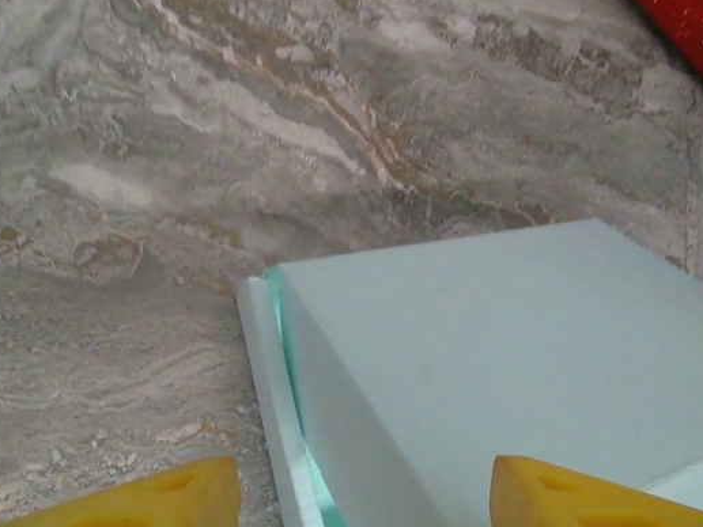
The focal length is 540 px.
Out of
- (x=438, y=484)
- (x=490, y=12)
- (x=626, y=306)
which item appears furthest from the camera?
(x=490, y=12)

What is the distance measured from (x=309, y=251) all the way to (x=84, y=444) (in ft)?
0.339

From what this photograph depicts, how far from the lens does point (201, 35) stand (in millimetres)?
215

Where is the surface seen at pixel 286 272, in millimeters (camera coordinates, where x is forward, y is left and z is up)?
(165, 20, -3)

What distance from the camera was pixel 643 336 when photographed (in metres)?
0.161

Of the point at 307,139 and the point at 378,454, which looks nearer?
the point at 378,454

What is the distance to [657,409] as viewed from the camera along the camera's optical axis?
0.136 meters

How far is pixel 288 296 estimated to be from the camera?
16.3cm

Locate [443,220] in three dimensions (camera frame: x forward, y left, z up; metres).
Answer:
(0.242, -0.042, 0.019)

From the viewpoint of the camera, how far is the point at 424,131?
0.815 ft

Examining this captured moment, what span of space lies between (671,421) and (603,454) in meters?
0.026

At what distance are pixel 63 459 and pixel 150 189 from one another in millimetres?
95

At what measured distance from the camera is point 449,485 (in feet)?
0.361

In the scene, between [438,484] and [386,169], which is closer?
[438,484]

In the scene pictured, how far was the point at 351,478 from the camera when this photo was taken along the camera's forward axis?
0.465 ft

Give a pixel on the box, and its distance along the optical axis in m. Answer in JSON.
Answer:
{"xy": [499, 356], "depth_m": 0.145}

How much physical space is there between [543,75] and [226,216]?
0.191m

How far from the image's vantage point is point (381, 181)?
233 millimetres
